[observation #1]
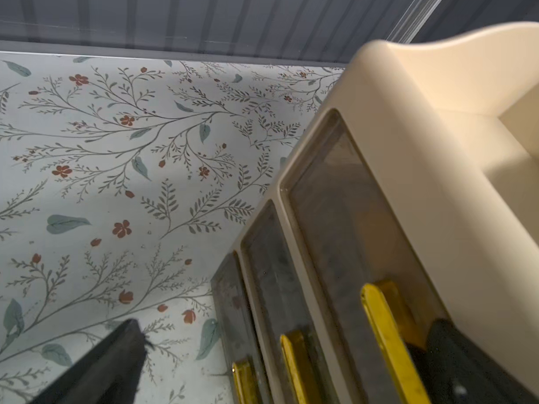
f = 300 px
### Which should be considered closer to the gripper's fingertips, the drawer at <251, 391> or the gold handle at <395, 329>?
gold handle

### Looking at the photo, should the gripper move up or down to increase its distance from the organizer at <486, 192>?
down

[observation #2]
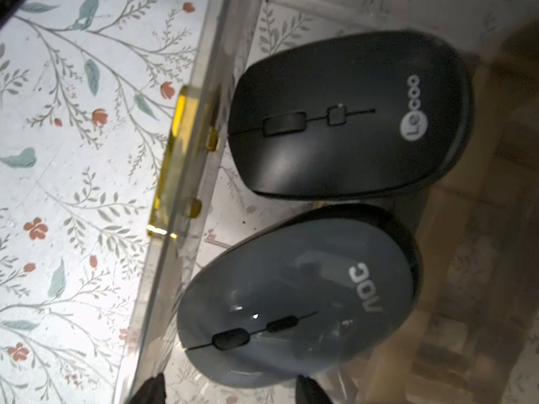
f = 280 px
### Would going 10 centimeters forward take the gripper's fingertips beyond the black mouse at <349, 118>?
yep

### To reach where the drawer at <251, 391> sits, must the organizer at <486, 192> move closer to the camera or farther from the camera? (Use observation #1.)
farther

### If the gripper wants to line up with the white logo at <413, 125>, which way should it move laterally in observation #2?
right

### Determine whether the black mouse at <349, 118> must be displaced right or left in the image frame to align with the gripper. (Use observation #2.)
left

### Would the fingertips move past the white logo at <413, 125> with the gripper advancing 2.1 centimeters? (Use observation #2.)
nope

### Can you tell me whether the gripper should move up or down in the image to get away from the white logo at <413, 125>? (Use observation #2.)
down

